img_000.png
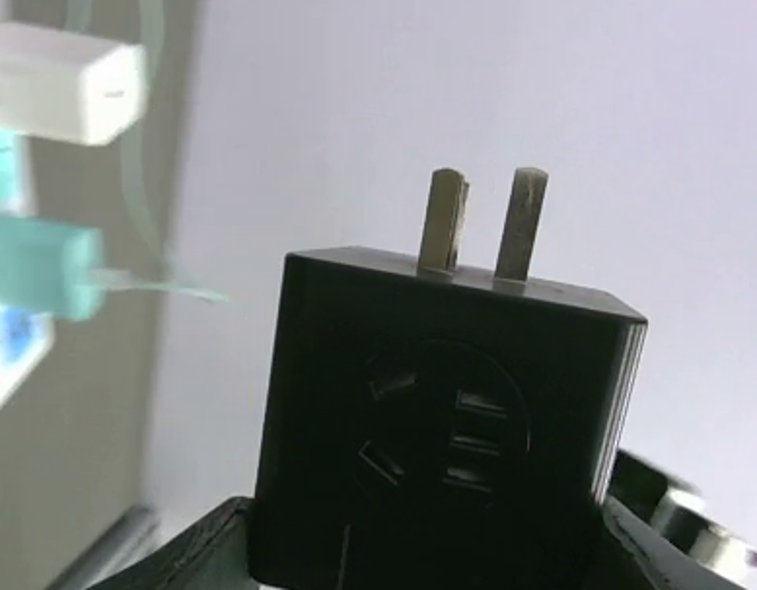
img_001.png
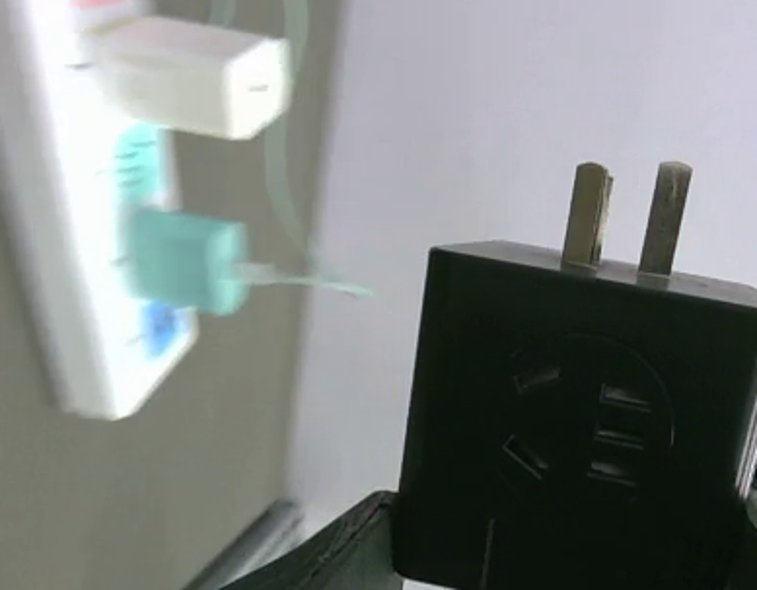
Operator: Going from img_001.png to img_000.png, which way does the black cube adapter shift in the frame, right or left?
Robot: left
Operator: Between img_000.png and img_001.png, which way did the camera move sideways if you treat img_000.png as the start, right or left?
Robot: left
